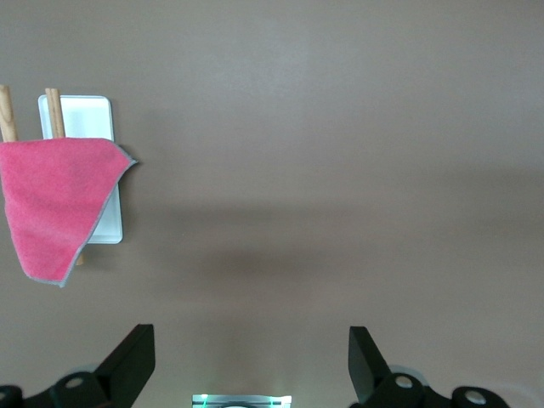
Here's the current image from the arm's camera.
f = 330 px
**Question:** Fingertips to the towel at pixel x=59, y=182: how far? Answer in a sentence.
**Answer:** Measured at the fingertips, my distance to the towel at pixel x=59, y=182 is 39.4cm.

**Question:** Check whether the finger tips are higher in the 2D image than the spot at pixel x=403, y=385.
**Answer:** Yes.

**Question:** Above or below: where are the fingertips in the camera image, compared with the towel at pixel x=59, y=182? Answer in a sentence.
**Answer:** The fingertips appear below the towel at pixel x=59, y=182 in the camera image.

